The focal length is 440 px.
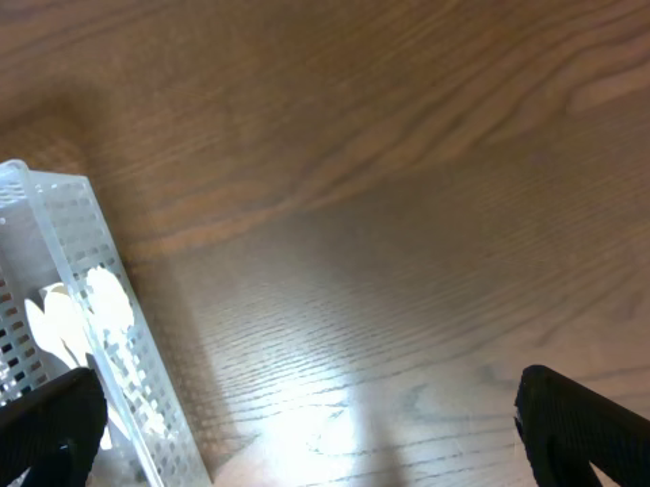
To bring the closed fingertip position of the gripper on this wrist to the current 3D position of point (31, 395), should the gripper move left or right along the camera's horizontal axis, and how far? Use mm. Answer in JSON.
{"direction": "left", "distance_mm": 46}

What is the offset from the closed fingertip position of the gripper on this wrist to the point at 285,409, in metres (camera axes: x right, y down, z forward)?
(-0.032, 0.117, 0.305)

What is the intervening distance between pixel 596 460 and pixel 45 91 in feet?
1.419

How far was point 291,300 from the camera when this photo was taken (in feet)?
1.257

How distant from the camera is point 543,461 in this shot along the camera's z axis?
0.287 feet

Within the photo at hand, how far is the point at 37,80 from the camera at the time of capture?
1.168 feet

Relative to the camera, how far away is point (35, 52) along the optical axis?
13.87 inches

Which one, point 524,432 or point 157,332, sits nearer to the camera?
point 524,432

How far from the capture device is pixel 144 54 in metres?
0.351

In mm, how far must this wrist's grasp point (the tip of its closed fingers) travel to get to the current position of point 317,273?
284

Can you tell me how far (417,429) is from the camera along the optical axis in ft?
1.313

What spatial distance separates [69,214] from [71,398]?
28.9cm

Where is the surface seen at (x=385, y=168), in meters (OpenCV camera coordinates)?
(0.049, -0.062, 0.363)

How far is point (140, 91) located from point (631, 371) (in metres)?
0.478

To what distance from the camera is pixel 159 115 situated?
0.359 metres

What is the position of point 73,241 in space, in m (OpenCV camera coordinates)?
(-0.188, -0.002, 0.318)

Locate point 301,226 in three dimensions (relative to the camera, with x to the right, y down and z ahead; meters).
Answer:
(-0.020, -0.014, 0.372)

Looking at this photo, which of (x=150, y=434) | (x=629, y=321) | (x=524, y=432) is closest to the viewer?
(x=524, y=432)

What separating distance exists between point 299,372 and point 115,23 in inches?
13.17

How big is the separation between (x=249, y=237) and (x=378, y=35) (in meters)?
0.193

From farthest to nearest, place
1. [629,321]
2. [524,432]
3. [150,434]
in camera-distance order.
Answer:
[629,321] > [150,434] > [524,432]

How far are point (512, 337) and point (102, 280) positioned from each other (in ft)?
1.132

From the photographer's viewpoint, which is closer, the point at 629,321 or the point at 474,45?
the point at 474,45

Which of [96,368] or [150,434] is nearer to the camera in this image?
[150,434]

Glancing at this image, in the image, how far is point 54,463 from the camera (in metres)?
0.080

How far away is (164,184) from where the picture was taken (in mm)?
369

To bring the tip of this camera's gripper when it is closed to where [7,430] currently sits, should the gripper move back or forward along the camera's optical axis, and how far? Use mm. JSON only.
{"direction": "back", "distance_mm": 31}
